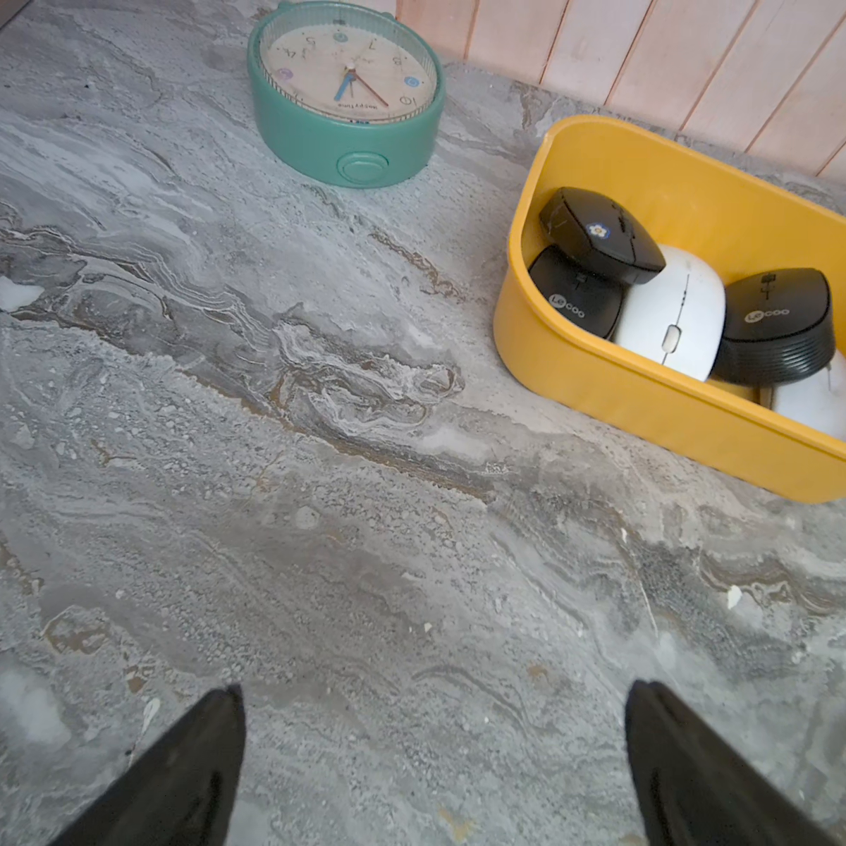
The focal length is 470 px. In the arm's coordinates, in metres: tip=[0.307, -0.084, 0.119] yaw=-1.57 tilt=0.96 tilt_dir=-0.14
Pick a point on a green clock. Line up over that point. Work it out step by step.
Green clock: pixel (345, 75)
Going straight down, the gripper lands at: (382, 697)
Gap right in the picture ≈ -0.043 m
Gap up in the picture ≈ 0.328 m
Picture right, in the arm's axes = (cos(yaw), sin(yaw)) = (cos(-1.57), sin(-1.57)) = (0.001, -1.000)
Picture up, in the arm's axes = (-sin(yaw), cos(yaw)) = (1.000, 0.001)
Move = gap right × picture right + gap up × picture up = -0.043 × (0.001, -1.000) + 0.328 × (1.000, 0.001) = (0.328, 0.043) m
Target = tip + move = (0.307, -0.084) + (0.328, 0.043) = (0.635, -0.041) m
Distance to move = √(0.328² + 0.043²) = 0.331 m
Lined up before moving (within 0.02 m)? 0.331 ≥ 0.02, so no
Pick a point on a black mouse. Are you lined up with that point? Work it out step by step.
Black mouse: pixel (585, 297)
Going straight down, the gripper lands at: (382, 697)
Gap right in the picture ≈ 0.097 m
Gap up in the picture ≈ 0.179 m
Picture right, in the arm's axes = (cos(yaw), sin(yaw)) = (cos(-1.57), sin(-1.57)) = (0.001, -1.000)
Picture up, in the arm's axes = (-sin(yaw), cos(yaw)) = (1.000, 0.001)
Move = gap right × picture right + gap up × picture up = 0.097 × (0.001, -1.000) + 0.179 × (1.000, 0.001) = (0.179, -0.097) m
Target = tip + move = (0.307, -0.084) + (0.179, -0.097) = (0.486, -0.181) m
Distance to move = √(0.179² + (-0.097)²) = 0.204 m
Lined up (within 0.02 m)? 0.204 ≥ 0.02, so no
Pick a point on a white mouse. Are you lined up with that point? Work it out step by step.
White mouse: pixel (670, 324)
Going straight down, the gripper lands at: (382, 697)
Gap right in the picture ≈ 0.148 m
Gap up in the picture ≈ 0.171 m
Picture right, in the arm's axes = (cos(yaw), sin(yaw)) = (cos(-1.57), sin(-1.57)) = (0.001, -1.000)
Picture up, in the arm's axes = (-sin(yaw), cos(yaw)) = (1.000, 0.001)
Move = gap right × picture right + gap up × picture up = 0.148 × (0.001, -1.000) + 0.171 × (1.000, 0.001) = (0.171, -0.148) m
Target = tip + move = (0.307, -0.084) + (0.171, -0.148) = (0.478, -0.232) m
Distance to move = √(0.171² + (-0.148)²) = 0.226 m
Lined up (within 0.02 m)? 0.226 ≥ 0.02, so no
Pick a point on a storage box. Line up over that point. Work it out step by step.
Storage box: pixel (703, 206)
Going straight down, the gripper lands at: (382, 697)
Gap right in the picture ≈ 0.183 m
Gap up in the picture ≈ 0.254 m
Picture right, in the arm's axes = (cos(yaw), sin(yaw)) = (cos(-1.57), sin(-1.57)) = (0.001, -1.000)
Picture up, in the arm's axes = (-sin(yaw), cos(yaw)) = (1.000, 0.001)
Move = gap right × picture right + gap up × picture up = 0.183 × (0.001, -1.000) + 0.254 × (1.000, 0.001) = (0.254, -0.183) m
Target = tip + move = (0.307, -0.084) + (0.254, -0.183) = (0.561, -0.267) m
Distance to move = √(0.254² + (-0.183)²) = 0.313 m
Lined up before moving (within 0.02 m)? 0.313 ≥ 0.02, so no
